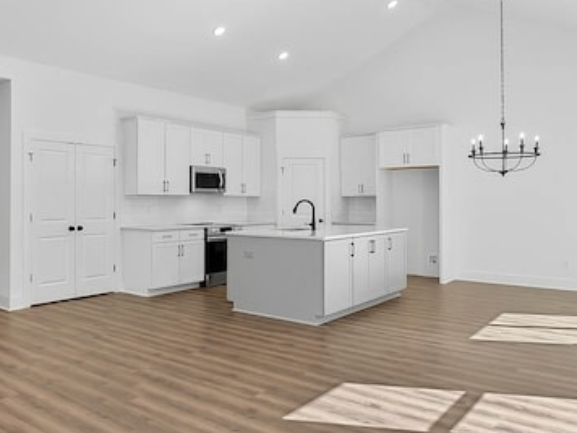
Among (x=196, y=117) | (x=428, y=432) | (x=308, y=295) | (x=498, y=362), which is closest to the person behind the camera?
(x=428, y=432)

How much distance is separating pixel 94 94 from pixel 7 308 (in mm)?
2904

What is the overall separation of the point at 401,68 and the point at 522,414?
6.65m

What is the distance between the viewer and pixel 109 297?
22.0ft

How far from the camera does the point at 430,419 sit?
323 cm

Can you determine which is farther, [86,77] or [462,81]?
[462,81]

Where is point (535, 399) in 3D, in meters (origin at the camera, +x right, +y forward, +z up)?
(1.50, 3.63, -1.12)

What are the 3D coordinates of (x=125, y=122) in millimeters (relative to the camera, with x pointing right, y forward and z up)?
(-2236, 7091, 1291)

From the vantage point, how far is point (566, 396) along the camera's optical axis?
3.72 meters

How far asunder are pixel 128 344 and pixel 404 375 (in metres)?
2.24

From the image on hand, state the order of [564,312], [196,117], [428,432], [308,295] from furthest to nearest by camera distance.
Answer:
[196,117], [564,312], [308,295], [428,432]

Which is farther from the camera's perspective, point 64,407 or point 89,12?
point 89,12

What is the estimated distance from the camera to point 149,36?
247 inches

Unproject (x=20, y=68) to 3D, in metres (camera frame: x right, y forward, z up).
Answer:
(-3.15, 5.89, 1.74)

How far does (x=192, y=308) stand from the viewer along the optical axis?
612cm

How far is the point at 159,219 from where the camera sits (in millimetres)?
7774

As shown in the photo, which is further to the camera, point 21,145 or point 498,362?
point 21,145

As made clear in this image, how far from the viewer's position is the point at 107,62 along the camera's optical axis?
6522mm

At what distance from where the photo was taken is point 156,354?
14.0ft

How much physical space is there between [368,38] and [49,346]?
6.48m

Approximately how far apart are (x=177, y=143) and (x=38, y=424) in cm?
526

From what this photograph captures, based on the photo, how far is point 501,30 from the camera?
793 centimetres

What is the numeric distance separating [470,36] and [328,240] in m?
4.87
